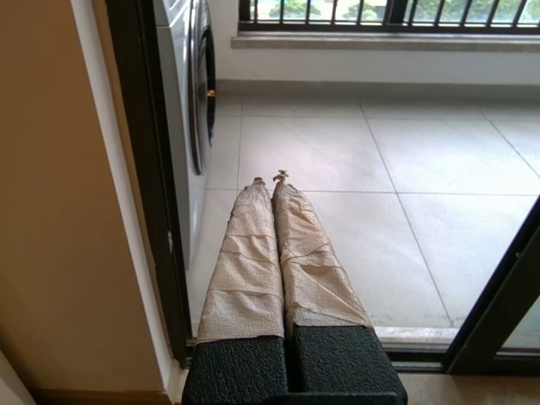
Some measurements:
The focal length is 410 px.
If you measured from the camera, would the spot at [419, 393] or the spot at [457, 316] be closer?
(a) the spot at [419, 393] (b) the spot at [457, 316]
(a) the spot at [419, 393]
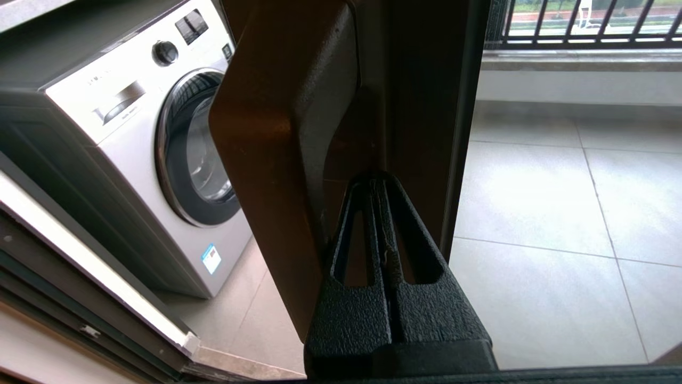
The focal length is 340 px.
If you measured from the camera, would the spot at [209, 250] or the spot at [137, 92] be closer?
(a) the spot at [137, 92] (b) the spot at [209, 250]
(a) the spot at [137, 92]
